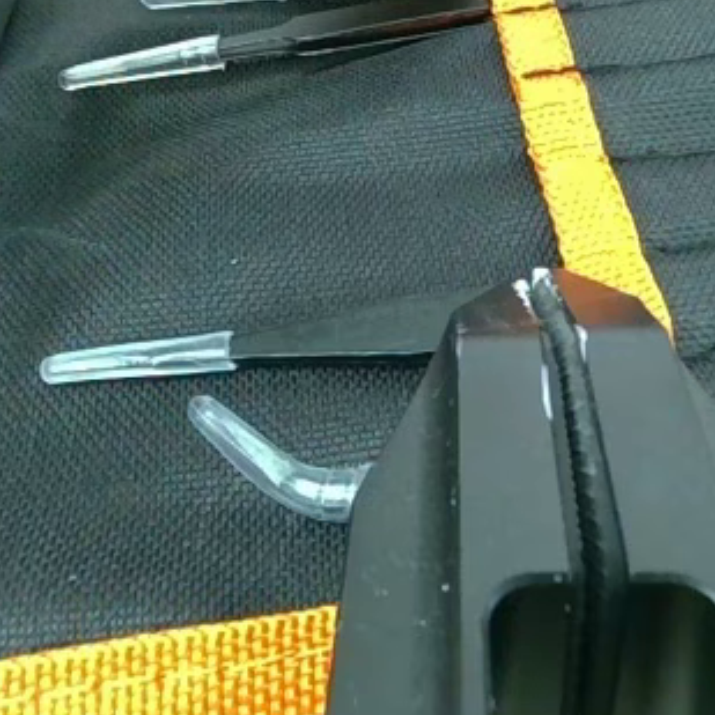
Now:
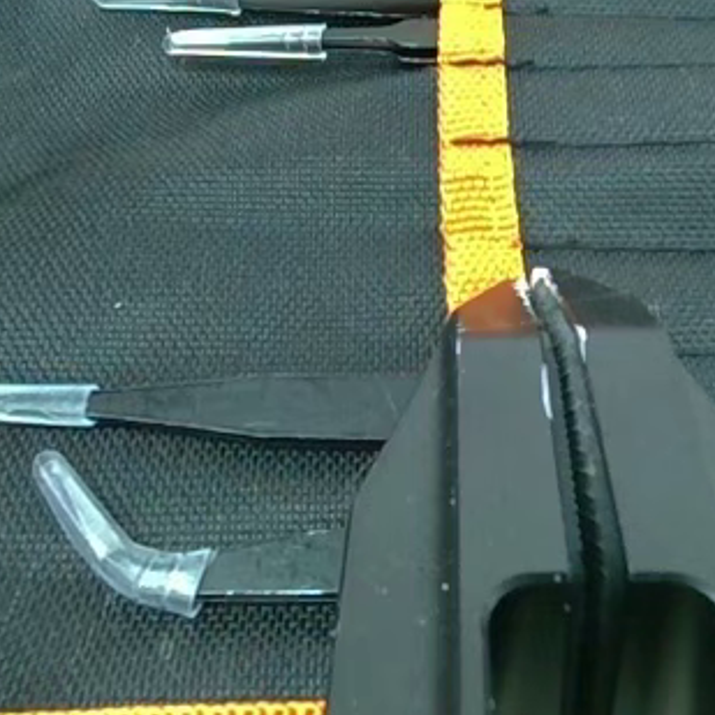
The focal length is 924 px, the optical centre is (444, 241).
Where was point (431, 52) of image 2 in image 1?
[483, 9]
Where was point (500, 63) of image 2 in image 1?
[552, 7]
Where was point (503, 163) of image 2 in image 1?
[576, 88]
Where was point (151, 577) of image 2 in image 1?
[332, 492]
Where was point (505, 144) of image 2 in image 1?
[574, 71]
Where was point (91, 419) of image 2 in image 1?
[235, 362]
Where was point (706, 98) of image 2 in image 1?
out of view
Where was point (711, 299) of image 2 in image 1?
out of view
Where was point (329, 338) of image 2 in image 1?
[445, 264]
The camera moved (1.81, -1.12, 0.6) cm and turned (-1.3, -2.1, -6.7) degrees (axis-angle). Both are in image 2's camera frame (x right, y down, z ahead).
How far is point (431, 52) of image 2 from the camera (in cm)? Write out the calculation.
In image 1: (483, 9)
Lens distortion: small
Without the rotation = (483, 9) rotated by (1.3, 2.1, 6.7) degrees = (546, -6)
Shift in x = 546 - 431 = 115 px
Pixels from centre = 546 - 444 = 102 px
Depth = (focal length * move right - pixels from centre * move ahead) / shift = (924 * 1.81 - 102 * 0.6) / 115 = (1672.44 - 61.2) / 115 = 1611.24 / 115 = 14.0 cm
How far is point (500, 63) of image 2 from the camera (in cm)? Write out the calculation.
In image 1: (552, 7)
Lens distortion: small
Without the rotation = (552, 7) rotated by (1.3, 2.1, 6.7) degrees = (615, 0)
Shift in x = 615 - 500 = 115 px
Pixels from centre = 615 - 444 = 171 px
Depth = (focal length * move right - pixels from centre * move ahead) / shift = (924 * 1.81 - 171 * 0.6) / 115 = (1672.44 - 102.6) / 115 = 1569.84 / 115 = 13.7 cm
